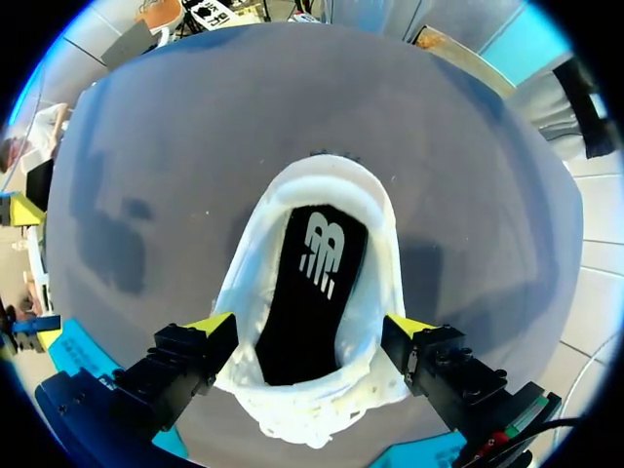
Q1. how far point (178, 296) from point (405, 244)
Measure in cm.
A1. That's roughly 25.3cm.

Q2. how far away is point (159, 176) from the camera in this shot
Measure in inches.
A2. I'd estimate 7.6in.

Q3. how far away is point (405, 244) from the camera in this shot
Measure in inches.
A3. Somewhere near 7.4in.

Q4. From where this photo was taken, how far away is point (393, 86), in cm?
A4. 18.0cm from the camera.

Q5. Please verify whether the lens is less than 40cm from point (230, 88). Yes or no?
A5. yes

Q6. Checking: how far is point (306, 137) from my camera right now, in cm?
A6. I'd say 18.7cm.

